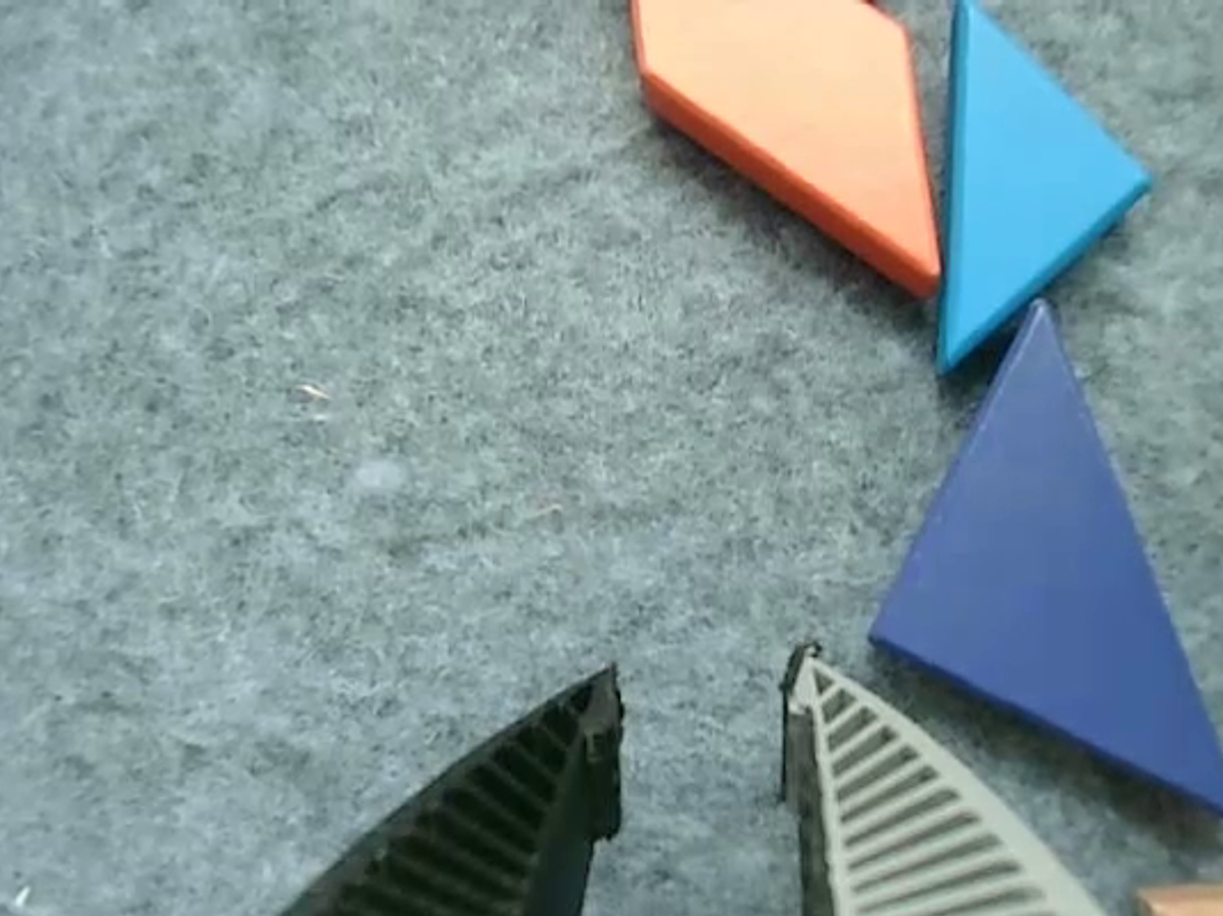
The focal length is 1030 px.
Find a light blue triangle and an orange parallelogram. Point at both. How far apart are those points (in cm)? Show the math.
Light blue triangle: at (1024, 186), depth ≈ 12.9 cm
Orange parallelogram: at (802, 117), depth ≈ 13.3 cm
Offset across the image ≈ 2.9 cm
Depth offset = 13.3 - 12.9 = 0.4 cm
Distance = √(offset across the image² + depth offset²) = √(2.9² + 0.4²) = 2.9 cm
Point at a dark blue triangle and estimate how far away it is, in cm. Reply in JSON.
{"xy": [1043, 575], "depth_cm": 12.4}
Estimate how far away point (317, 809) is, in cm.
14.3
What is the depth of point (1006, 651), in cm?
12.4
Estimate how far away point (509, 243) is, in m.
0.15
